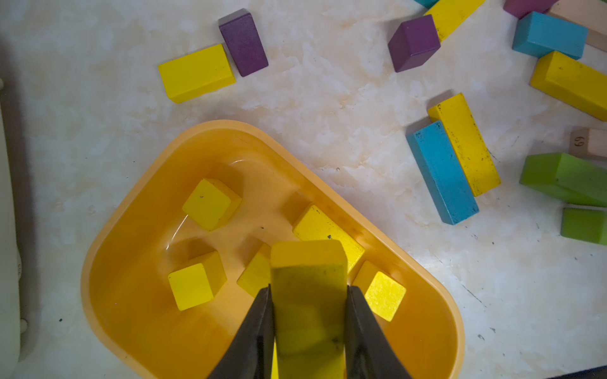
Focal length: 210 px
### Based on the hand-eye camera, up or down to aim at the yellow block @ 309,262?
up

### Side offset from my fingertips to the orange-yellow tray @ 229,127 (inches)?
2.0 left

### Could you work out the full three-part move from my fingertips to the bar @ 465,144 (inches)?
5.9 right; 1.0 up; 5.2 forward

### Depth of the yellow block @ 309,262 from the viewer (inches)? Leave out the unit.
3.2

### what is distance of the orange-yellow tray @ 229,127 to the camera
(Unit: inches) Leave out the unit.
5.5

### I'm the arm. In my wrist camera, how far is the orange-yellow tray @ 229,127 above or below where I'm pointing (inches)?
2.2 up

